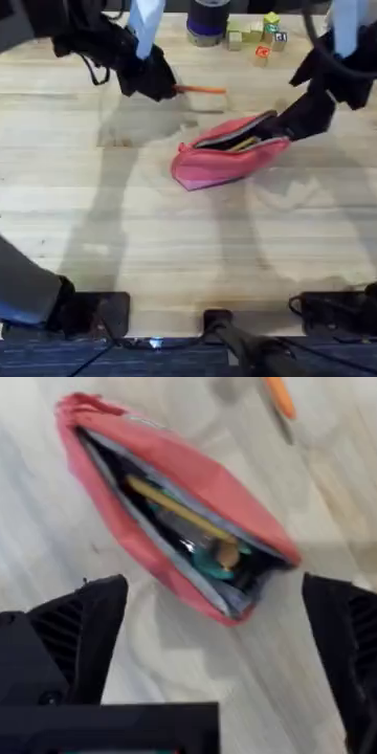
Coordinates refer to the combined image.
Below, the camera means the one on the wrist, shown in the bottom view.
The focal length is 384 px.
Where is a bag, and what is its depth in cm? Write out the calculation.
Pixel: (177, 513)
Opposite edges: (59, 400), (261, 590)
Size in pixels = sqrt((261 - 59)**2 + (590 - 400)**2) = 277 px
True size ~ 21.4 cm
Distance from the camera = focal length * true size / size in pixels = 384 * 21.4 / 277 = 29.7 cm
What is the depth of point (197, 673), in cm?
37.6
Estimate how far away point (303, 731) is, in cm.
37.5
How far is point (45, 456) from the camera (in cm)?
36.6
